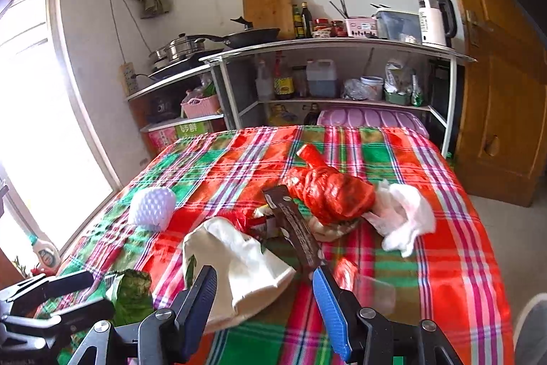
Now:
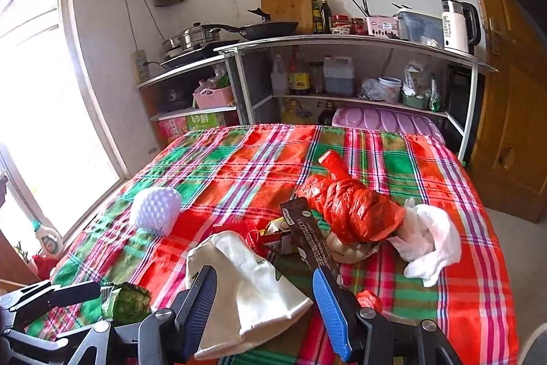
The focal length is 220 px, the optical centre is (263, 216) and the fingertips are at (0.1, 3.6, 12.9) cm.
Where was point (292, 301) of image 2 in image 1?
[277, 270]
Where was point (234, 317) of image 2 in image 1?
[227, 291]
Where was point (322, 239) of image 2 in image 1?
[303, 220]
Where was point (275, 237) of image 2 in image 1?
[260, 220]
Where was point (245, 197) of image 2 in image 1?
[234, 193]
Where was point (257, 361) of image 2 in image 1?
[250, 332]
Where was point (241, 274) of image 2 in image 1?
[231, 252]
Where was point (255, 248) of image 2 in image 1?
[243, 231]
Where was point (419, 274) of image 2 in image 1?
[395, 245]
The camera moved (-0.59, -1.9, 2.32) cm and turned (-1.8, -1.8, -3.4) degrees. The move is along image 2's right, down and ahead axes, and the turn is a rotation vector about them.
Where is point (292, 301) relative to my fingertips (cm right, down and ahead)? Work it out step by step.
Match in image 1: (277, 270)
Lens distortion: too large to triangulate
Depth ≈ 13.2 cm
Right of the camera ≈ 1.8 cm
Down from the camera ≈ 5.4 cm
From the fingertips = (right, down, depth) - fingertips = (1.8, 5.4, 13.2) - (0.1, 3.6, 12.9) = (1.7, 1.8, 0.3) cm
Would closing now pinch that exact spot? maybe
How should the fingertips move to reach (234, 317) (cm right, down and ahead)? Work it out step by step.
Match in image 1: (227, 291)
Lens distortion: too large to triangulate
Depth ≈ 14.7 cm
Right of the camera ≈ -2.1 cm
Down from the camera ≈ 7.3 cm
From the fingertips = (right, down, depth) - fingertips = (-2.1, 7.3, 14.7) - (0.1, 3.6, 12.9) = (-2.2, 3.7, 1.8) cm
Would closing now pinch that exact spot? no
